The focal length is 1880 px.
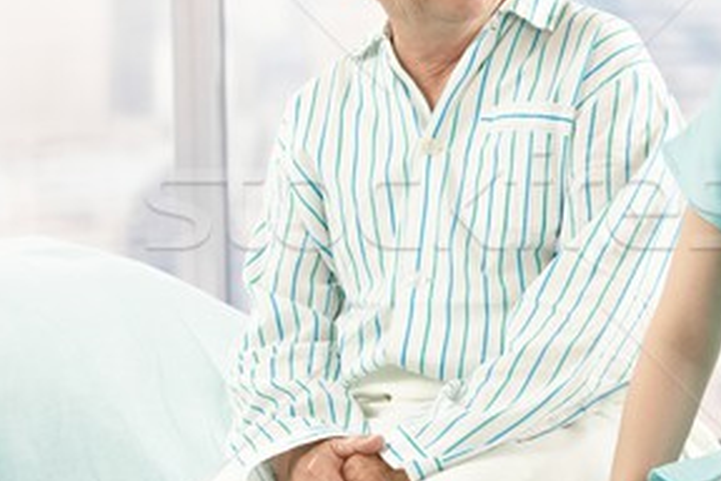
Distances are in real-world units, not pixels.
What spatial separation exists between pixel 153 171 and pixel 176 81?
0.13m

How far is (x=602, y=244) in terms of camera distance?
1631 millimetres

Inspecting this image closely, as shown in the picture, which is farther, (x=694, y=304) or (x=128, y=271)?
(x=128, y=271)

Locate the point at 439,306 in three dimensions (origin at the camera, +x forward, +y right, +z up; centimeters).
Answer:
(168, 7, -6)

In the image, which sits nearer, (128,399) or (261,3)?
(128,399)

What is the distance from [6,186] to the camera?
8.48 ft

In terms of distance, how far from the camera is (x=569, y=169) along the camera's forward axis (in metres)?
1.68

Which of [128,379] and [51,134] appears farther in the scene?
[51,134]

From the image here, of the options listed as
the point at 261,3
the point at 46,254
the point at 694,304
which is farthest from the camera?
the point at 261,3

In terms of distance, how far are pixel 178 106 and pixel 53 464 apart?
0.76 metres

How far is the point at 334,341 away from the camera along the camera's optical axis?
178 centimetres

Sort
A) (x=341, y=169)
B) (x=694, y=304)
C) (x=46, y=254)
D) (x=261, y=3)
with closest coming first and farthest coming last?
(x=694, y=304), (x=341, y=169), (x=46, y=254), (x=261, y=3)

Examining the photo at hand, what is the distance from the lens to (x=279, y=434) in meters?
1.66

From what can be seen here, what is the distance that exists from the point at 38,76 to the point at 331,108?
87cm

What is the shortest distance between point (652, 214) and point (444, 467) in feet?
0.96

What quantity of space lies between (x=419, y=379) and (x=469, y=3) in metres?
0.35

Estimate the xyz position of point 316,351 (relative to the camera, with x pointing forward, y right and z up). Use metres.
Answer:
(1.75, -0.04, -0.10)

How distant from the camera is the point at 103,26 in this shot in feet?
8.42

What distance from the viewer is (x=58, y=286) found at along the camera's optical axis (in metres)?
2.05

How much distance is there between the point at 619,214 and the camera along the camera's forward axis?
1640mm

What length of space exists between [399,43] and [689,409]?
0.50 metres

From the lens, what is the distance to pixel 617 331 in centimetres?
164

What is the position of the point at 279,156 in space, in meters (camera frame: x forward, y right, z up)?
(1.84, -0.08, 0.08)
